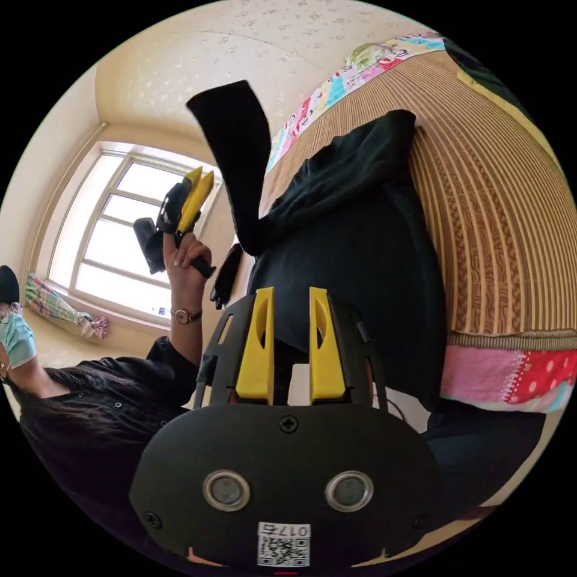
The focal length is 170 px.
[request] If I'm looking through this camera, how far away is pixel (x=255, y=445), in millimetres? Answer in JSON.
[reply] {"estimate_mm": 38}
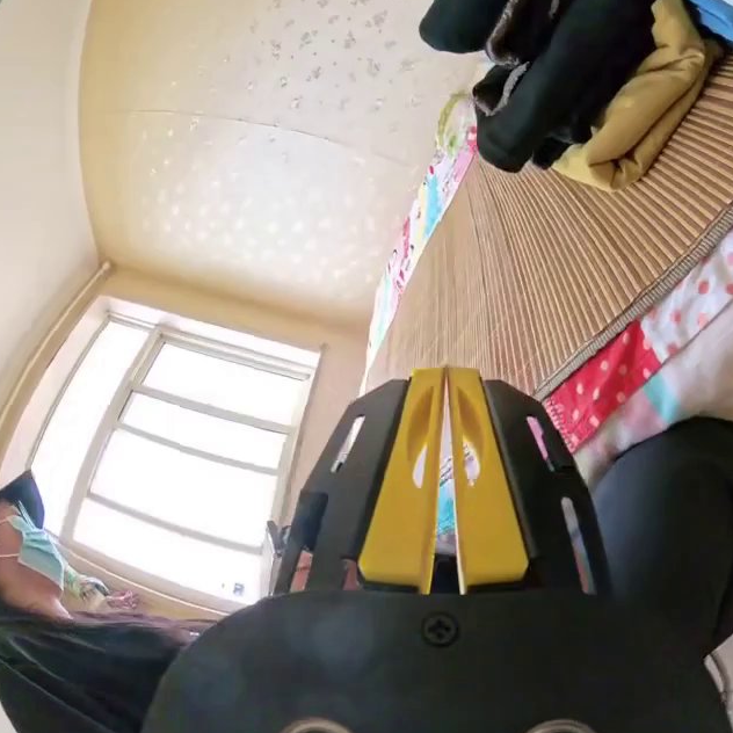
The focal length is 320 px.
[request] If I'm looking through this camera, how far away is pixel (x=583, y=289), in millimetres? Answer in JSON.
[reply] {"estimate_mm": 207}
